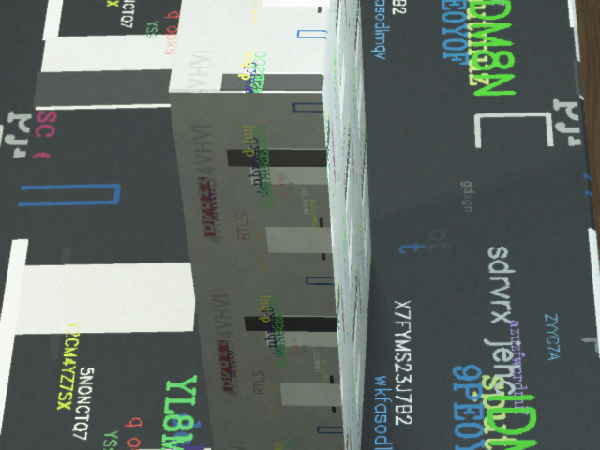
Depth reading at the point at (272, 396)? Roughly is fine. Reply in plain English.
The point at (272, 396) sits about 880 millimetres away.
Is it the point at (352, 188) or the point at (10, 248) that's closer to the camera? Reply in plain English.
Looks like the point at (352, 188).
Any idea how far the point at (272, 396) is from the point at (246, 379)? Roughly is fine. Reply in plain English.
14 millimetres or so.
Less than 2000 millimetres from the camera: is that where the point at (191, 228) is? Reply YES or NO.
YES
How far would I have to move to get from the point at (352, 188) to the point at (191, 228) in a straight line? Roughly is fine. Reply in plain English.
roughly 143 millimetres
Is the point at (246, 379) or is the point at (404, 22) the farther one from the camera? Reply in plain English.
It's the point at (404, 22).
